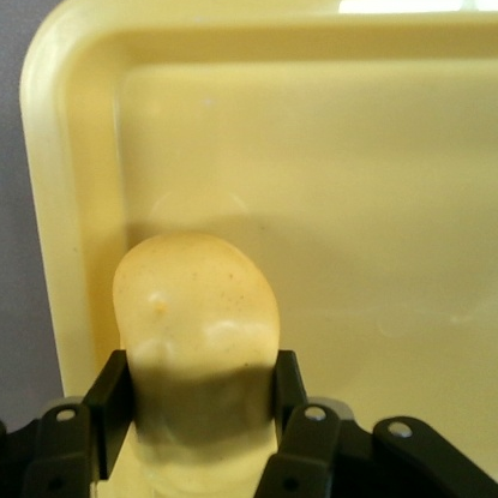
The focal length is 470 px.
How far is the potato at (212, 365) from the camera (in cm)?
15.1
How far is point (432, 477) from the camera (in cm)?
9.2
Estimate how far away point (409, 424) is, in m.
0.11
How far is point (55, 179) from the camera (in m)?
0.17
